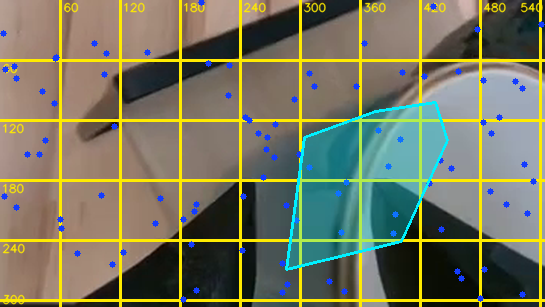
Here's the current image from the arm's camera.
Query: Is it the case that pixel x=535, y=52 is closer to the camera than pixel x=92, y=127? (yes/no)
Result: yes
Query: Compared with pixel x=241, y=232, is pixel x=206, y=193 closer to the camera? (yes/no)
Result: no
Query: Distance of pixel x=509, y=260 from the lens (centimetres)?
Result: 7.0 centimetres
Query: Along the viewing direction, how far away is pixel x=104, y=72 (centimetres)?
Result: 33.8 centimetres
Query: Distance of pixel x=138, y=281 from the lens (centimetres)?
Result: 6.4 centimetres
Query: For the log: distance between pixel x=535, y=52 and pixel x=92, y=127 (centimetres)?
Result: 24.8 centimetres
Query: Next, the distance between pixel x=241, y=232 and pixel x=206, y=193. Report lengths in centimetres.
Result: 13.1 centimetres
